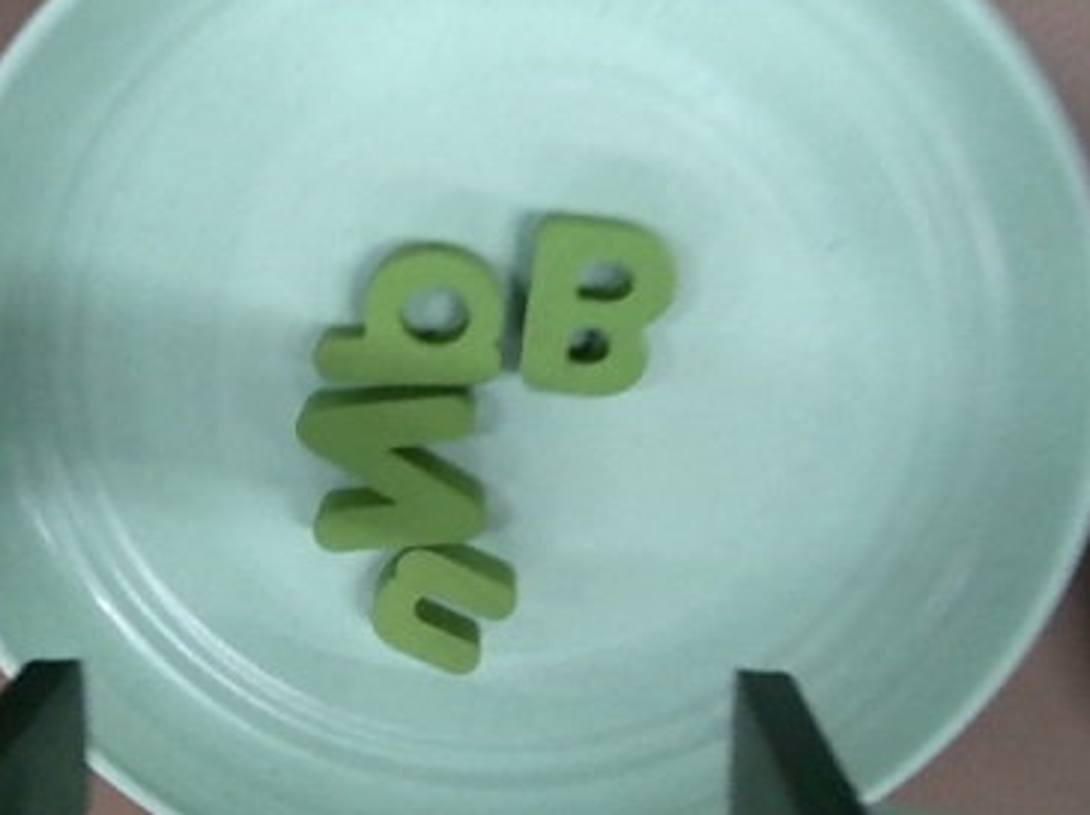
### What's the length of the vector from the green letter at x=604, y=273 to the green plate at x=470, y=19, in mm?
49

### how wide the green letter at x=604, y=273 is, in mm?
22

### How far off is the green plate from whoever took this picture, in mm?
187

